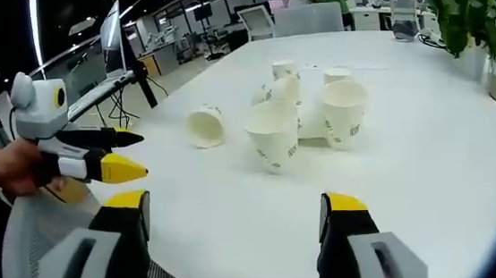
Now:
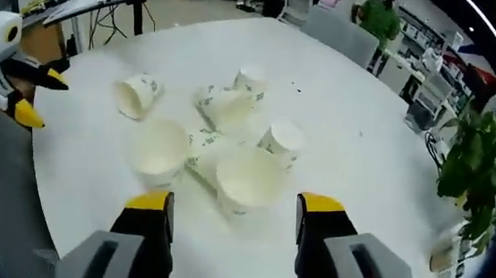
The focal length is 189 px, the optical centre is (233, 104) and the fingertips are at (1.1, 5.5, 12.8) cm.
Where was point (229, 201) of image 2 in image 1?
[345, 113]
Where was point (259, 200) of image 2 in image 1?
[360, 99]
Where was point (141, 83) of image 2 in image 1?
[209, 109]
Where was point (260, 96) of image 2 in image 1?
[298, 76]
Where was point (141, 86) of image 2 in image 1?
[211, 111]
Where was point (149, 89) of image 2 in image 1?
[217, 113]
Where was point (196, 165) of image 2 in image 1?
[301, 127]
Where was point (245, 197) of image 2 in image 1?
[352, 102]
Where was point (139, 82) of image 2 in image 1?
[207, 109]
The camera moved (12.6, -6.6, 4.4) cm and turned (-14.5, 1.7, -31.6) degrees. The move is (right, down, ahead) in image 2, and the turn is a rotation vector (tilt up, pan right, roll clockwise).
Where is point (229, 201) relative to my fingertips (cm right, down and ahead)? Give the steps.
Same point in image 1: (345, 113)
Lens distortion: too large to triangulate
Depth ≈ 17.6 cm
Right of the camera ≈ -0.4 cm
Down from the camera ≈ 10.1 cm
Offset = (right, down, depth) - fingertips = (-0.4, 10.1, 17.6) - (1.1, 5.5, 12.8) = (-1.5, 4.6, 4.8) cm
Is that point where the fingertips would close? no
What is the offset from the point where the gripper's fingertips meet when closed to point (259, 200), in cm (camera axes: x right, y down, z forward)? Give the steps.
Same point in image 1: (360, 99)
Lens distortion: too large to triangulate
Depth ≈ 16.9 cm
Right of the camera ≈ 2.5 cm
Down from the camera ≈ 9.6 cm
Offset = (right, down, depth) - fingertips = (2.5, 9.6, 16.9) - (1.1, 5.5, 12.8) = (1.4, 4.1, 4.1) cm
Is that point where the fingertips would close? no
